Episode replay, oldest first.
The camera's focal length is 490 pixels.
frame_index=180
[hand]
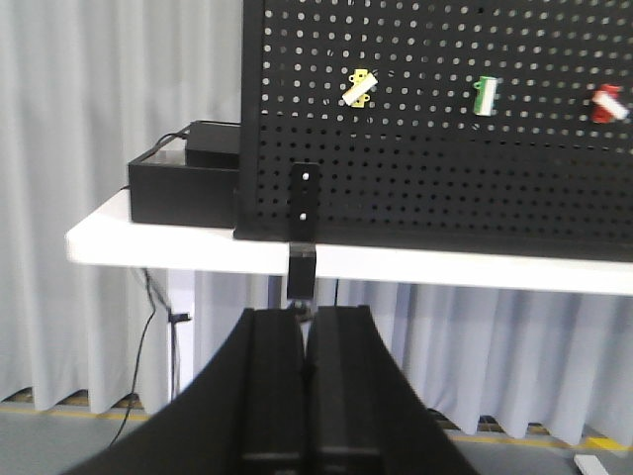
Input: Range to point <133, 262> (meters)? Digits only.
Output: 0.531
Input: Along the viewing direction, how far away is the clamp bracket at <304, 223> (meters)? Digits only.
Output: 0.541
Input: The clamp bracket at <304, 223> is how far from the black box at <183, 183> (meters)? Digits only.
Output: 0.148
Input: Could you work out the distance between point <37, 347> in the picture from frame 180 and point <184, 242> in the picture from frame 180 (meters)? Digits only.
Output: 1.073
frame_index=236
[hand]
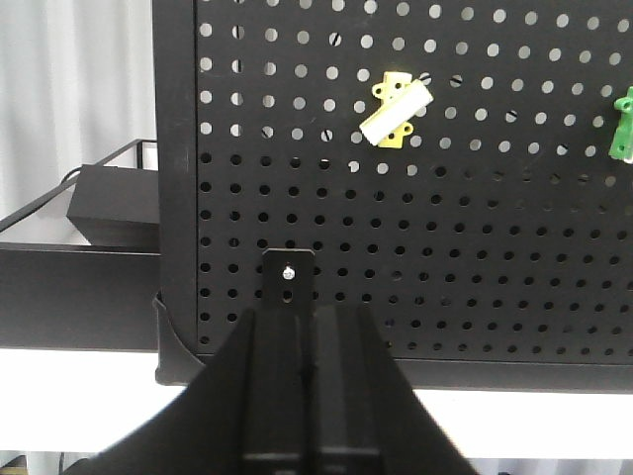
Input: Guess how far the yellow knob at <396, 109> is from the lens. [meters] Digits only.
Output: 0.237
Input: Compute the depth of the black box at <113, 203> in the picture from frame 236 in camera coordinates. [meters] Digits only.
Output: 0.317
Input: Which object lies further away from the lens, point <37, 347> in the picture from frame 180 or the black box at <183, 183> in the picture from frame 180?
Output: point <37, 347> in the picture from frame 180
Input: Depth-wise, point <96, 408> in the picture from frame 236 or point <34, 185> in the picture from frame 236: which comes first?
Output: point <96, 408> in the picture from frame 236
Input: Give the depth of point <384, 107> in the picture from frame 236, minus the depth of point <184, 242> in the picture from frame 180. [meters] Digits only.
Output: -0.308
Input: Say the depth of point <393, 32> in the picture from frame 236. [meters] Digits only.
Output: 0.241
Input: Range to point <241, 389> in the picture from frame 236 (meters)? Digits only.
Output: 0.079
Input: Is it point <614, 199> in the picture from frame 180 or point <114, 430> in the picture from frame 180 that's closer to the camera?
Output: point <614, 199> in the picture from frame 180
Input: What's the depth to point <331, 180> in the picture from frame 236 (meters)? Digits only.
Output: 0.265
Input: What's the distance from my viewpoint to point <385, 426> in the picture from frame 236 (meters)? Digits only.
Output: 0.071
